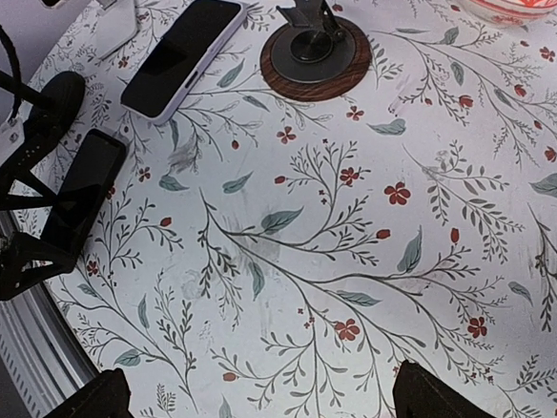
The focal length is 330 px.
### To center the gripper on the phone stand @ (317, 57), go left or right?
Right.

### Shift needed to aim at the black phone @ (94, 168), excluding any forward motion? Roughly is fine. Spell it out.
Left by sixteen centimetres; up by one centimetre.

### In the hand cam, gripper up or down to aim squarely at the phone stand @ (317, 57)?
Up.

